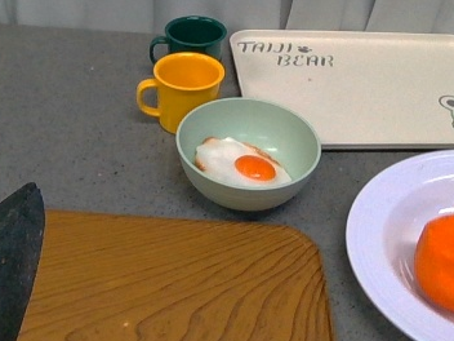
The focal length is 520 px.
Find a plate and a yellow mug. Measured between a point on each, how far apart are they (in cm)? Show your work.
Plate: at (427, 185), depth ≈ 49.2 cm
Yellow mug: at (186, 80), depth ≈ 58.8 cm
Offset in the image plane ≈ 25.7 cm
Depth offset = 58.8 - 49.2 = 9.6 cm
Total distance = √(offset in the image plane² + depth offset²) = √(25.7² + 9.6²) = 27.4 cm
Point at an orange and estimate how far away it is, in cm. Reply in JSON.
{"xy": [444, 274], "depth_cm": 37.9}
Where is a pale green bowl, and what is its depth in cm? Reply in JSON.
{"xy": [266, 125], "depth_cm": 53.5}
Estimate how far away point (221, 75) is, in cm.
56.4
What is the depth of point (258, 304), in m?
0.387
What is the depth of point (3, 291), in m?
0.083
